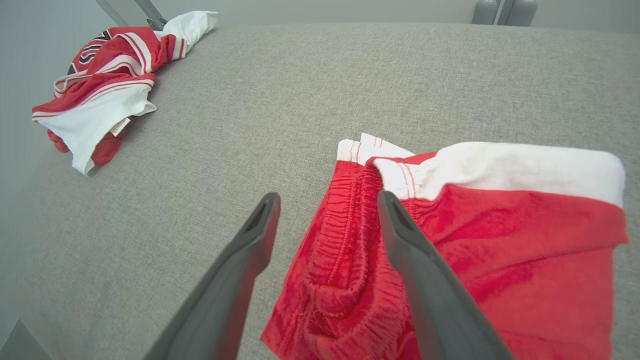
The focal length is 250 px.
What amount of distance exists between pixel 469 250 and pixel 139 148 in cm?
34.0

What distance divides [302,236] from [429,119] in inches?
5.54

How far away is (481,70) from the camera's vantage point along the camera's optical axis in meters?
0.220

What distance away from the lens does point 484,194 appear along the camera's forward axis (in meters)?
0.129

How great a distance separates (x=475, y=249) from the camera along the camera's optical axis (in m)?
0.123

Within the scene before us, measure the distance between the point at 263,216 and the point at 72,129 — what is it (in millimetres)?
367

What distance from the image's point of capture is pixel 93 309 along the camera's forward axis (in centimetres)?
21.7

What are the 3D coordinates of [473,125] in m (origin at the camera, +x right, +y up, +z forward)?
(0.121, 0.042, 0.192)

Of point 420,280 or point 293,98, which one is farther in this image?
point 293,98

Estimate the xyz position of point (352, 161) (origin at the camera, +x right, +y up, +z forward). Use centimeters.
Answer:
(2.4, 1.2, 17.9)

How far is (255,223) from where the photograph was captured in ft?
0.293

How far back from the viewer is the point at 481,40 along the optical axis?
244 mm

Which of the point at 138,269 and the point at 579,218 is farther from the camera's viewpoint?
the point at 138,269

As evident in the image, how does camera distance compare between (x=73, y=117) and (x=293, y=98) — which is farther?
(x=73, y=117)

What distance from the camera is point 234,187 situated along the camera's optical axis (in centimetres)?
22.2

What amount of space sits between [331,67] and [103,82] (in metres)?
0.315

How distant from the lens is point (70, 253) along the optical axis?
253 millimetres

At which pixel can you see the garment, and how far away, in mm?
(500, 225), 124 mm
